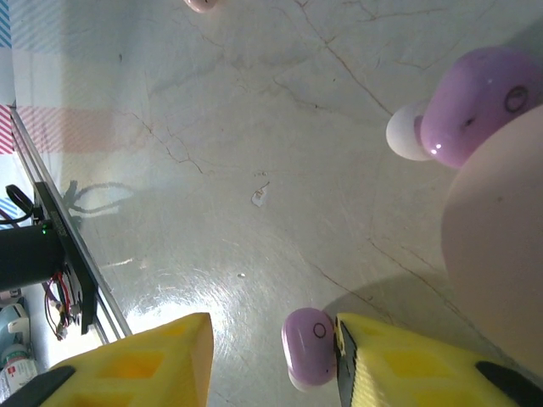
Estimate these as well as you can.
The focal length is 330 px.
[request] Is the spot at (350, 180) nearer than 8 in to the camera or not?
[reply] Yes
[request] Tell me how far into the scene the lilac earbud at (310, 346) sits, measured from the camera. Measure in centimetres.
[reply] Around 9.4 cm.
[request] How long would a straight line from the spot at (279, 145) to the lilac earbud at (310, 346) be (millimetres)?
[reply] approx 62 mm
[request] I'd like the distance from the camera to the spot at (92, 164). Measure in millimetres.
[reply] Maybe 255 mm.
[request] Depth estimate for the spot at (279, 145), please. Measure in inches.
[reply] Approximately 4.3 in.
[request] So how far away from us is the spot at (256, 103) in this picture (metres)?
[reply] It's 0.114 m away.
